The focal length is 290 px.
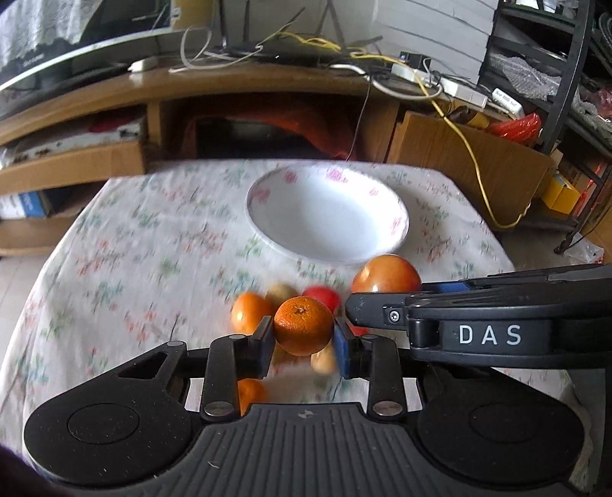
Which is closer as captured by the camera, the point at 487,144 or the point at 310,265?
the point at 310,265

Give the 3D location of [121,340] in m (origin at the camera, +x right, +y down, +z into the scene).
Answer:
(-0.155, 0.069, 0.199)

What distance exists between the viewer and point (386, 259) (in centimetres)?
14.6

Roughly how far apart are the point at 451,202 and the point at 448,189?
39mm

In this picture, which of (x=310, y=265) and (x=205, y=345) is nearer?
(x=205, y=345)

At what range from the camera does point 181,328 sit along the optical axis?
0.221 m

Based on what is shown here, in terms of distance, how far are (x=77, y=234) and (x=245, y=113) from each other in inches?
13.36

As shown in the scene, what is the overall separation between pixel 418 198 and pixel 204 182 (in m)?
0.313

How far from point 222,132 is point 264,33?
0.332 meters

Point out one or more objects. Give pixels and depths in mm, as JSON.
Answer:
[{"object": "tangerine", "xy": [303, 325], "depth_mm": 135}]

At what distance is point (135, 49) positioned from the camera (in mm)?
526

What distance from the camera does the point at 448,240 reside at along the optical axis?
1.110 feet

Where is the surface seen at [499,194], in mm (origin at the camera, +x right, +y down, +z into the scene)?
(439, -144, 525)

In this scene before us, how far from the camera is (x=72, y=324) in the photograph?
19.1 cm

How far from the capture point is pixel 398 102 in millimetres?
466

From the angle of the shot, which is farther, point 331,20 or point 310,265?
point 331,20

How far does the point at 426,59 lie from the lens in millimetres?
489

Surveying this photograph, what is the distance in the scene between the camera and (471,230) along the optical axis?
0.352 metres
